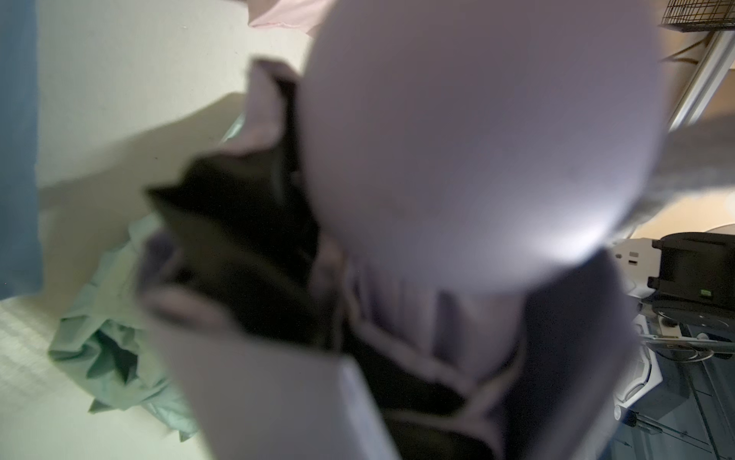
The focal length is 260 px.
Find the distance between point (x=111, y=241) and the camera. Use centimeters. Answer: 11.7 centimeters
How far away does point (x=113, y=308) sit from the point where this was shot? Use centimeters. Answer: 9.0 centimeters
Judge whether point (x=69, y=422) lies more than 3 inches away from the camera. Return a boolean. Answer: true
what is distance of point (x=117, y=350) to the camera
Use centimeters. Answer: 10.3 centimeters
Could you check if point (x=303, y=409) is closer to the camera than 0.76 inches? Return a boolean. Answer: false
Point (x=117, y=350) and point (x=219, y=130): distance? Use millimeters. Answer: 110 millimeters
